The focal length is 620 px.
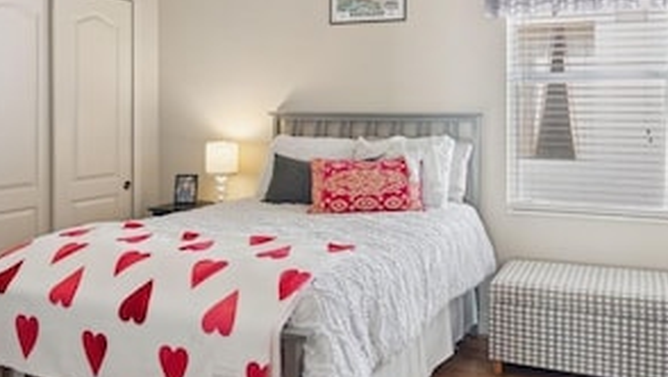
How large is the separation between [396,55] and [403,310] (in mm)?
1948

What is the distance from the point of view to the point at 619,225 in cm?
329

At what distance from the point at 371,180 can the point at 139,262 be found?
4.63 ft

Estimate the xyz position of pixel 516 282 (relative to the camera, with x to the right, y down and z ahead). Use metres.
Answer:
(0.92, 0.46, 3.06)

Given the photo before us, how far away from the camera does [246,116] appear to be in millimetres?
4376

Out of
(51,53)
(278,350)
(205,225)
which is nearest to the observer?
(278,350)

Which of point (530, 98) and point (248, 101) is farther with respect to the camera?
point (248, 101)

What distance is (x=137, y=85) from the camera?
454 cm

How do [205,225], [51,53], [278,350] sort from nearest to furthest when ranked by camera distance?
[278,350], [205,225], [51,53]

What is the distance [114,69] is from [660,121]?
352cm

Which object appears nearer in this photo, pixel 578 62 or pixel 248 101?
pixel 578 62

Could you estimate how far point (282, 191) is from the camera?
3.60 meters

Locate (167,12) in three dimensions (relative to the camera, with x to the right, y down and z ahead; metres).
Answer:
(-1.23, -1.33, 4.61)

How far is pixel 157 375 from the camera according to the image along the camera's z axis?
78.1 inches

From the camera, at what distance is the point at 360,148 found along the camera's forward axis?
11.6 ft

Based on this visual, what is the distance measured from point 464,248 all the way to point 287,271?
4.52 ft

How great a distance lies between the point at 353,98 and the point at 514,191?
118 cm

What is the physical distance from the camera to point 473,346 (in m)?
3.59

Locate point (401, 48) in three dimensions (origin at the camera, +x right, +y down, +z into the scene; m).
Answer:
(0.43, -0.88, 3.76)

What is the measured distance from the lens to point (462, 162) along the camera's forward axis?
138 inches

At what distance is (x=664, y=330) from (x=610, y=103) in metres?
1.24

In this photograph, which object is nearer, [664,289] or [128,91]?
[664,289]

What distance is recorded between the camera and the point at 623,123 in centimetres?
325
